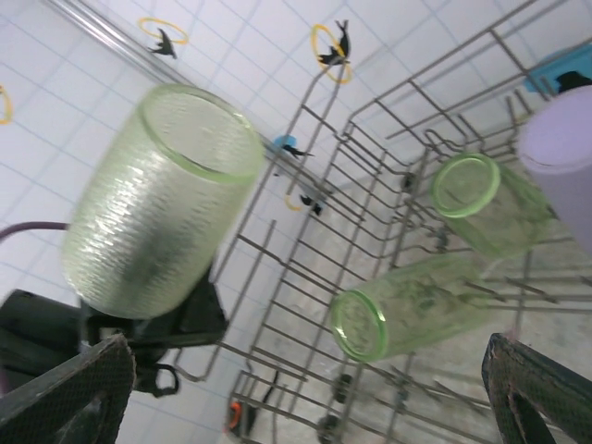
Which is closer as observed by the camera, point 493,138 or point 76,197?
point 493,138

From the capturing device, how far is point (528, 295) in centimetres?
34.7

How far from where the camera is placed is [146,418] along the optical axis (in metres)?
0.68

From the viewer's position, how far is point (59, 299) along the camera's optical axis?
64.1cm

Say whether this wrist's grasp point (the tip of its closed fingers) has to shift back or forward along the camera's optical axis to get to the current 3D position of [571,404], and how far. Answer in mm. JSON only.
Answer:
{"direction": "back", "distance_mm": 31}

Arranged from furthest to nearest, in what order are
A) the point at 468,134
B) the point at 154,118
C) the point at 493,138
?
the point at 468,134
the point at 493,138
the point at 154,118

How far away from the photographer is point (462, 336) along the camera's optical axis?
0.39 metres

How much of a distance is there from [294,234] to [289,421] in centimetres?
44.7

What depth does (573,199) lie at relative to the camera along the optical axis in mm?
225

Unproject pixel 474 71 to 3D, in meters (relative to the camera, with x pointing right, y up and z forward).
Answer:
(0.243, 0.209, 0.497)

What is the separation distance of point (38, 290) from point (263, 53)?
57.2 cm

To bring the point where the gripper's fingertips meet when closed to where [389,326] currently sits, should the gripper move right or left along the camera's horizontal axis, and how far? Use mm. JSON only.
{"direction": "right", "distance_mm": 69}

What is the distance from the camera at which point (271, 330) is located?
2.461 ft

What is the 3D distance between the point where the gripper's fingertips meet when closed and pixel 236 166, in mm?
100

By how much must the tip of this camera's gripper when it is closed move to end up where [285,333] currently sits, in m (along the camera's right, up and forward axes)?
(-0.030, -0.180, 0.606)

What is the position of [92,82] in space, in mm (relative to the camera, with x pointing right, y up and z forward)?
(-412, 277, 710)

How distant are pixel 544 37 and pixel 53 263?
2.682 feet

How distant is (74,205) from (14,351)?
0.47m

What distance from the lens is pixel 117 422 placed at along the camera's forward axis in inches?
3.49

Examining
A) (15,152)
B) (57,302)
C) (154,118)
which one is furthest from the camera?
(15,152)

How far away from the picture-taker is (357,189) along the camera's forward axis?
2.580 ft

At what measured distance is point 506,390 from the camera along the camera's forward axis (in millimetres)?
83

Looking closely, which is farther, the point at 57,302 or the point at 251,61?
the point at 251,61

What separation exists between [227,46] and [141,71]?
0.23m

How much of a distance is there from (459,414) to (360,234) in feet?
1.21

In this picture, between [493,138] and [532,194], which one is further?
[493,138]

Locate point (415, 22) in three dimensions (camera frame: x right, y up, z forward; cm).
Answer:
(15.3, 26.2, 47.1)
